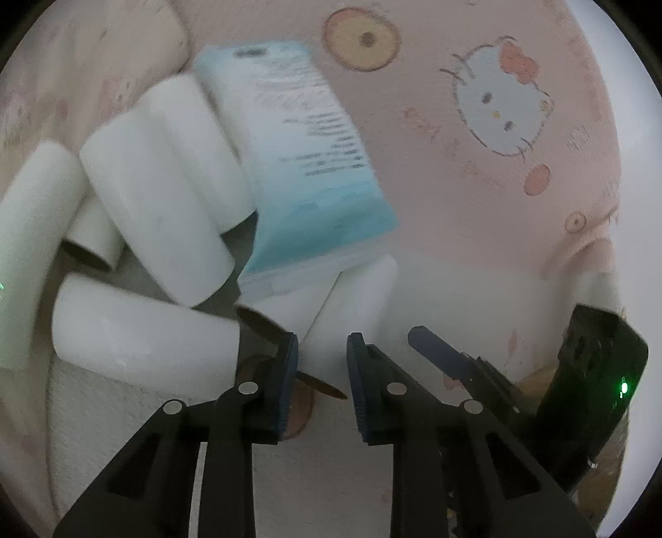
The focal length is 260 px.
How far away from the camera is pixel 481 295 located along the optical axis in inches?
12.54

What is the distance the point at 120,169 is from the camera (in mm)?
76

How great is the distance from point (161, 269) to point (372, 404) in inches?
4.26

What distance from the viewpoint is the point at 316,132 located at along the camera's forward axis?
119 mm

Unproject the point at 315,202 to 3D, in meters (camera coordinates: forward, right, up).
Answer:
(0.122, -0.006, 0.036)

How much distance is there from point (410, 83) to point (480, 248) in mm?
261

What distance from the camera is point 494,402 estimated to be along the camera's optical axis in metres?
0.12

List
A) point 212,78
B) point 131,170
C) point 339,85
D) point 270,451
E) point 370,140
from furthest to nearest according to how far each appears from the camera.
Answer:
point 370,140, point 339,85, point 270,451, point 212,78, point 131,170

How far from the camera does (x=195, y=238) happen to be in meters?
0.11

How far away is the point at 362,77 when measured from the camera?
0.579ft

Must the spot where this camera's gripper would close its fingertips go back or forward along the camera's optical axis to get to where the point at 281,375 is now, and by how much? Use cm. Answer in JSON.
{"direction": "back", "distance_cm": 4.0}

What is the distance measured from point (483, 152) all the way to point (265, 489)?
0.42m

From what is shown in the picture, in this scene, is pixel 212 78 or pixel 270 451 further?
pixel 270 451

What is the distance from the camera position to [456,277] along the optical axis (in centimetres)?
29.9

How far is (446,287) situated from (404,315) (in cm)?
8.9

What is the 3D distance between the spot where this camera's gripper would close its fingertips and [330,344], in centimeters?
0.6

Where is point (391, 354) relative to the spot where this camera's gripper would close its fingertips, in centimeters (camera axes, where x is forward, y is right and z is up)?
(7.3, 5.5, -3.2)

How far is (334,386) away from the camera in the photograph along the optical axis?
0.13 meters

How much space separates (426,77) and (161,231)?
0.27 meters

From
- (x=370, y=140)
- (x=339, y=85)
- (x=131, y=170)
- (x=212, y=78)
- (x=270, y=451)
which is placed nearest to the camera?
(x=131, y=170)

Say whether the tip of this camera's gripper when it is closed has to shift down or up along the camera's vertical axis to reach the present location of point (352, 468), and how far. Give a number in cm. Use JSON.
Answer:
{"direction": "down", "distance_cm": 10.8}

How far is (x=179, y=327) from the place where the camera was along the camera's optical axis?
103 millimetres

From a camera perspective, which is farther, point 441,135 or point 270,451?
point 441,135

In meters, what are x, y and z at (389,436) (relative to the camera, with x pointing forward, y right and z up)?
(0.066, 0.020, -0.051)

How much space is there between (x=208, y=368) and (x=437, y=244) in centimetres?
28.7

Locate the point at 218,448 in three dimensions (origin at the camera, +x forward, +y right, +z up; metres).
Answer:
(0.052, -0.029, -0.046)

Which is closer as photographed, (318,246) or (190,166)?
(190,166)
